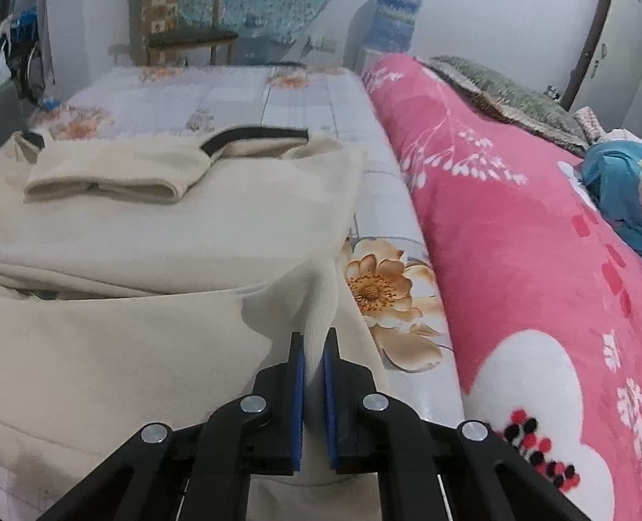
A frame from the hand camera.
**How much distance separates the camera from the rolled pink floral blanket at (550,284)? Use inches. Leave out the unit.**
8.9

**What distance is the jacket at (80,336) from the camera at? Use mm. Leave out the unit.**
120

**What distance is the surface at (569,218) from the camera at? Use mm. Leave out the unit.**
334

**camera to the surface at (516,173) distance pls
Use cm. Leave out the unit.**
36.9

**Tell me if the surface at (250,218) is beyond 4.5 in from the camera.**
Yes.

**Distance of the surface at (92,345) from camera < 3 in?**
No.

